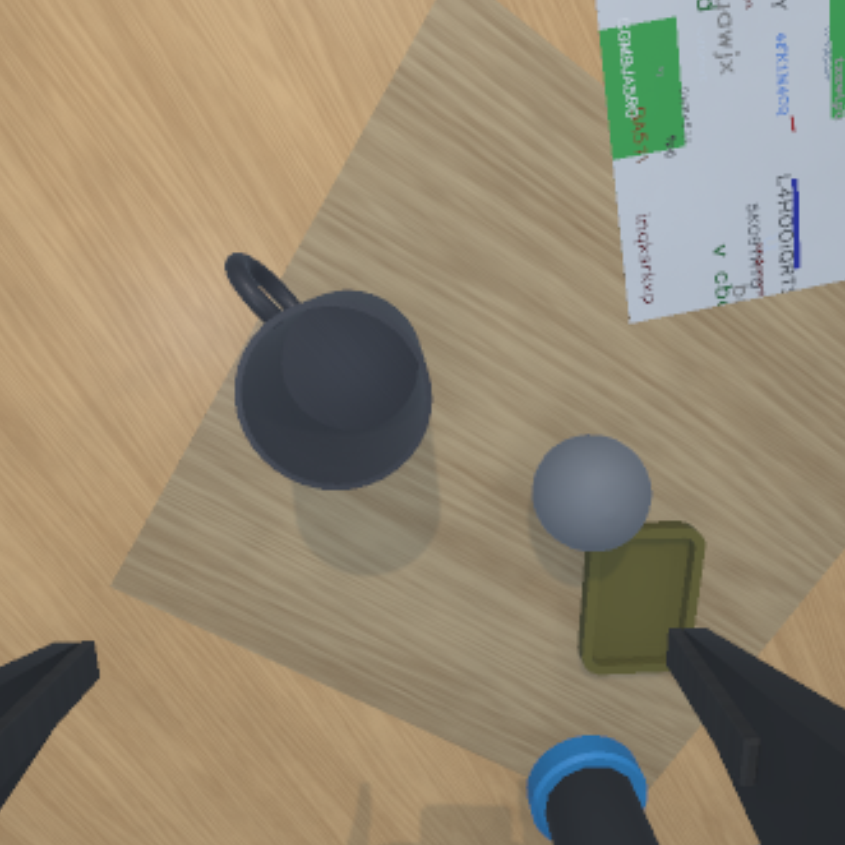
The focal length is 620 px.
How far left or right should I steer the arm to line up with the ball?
Right 9.0 centimetres

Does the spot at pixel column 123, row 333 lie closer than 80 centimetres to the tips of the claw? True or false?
True

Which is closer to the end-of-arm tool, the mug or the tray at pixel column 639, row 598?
The mug

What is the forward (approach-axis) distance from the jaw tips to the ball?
23.7 centimetres

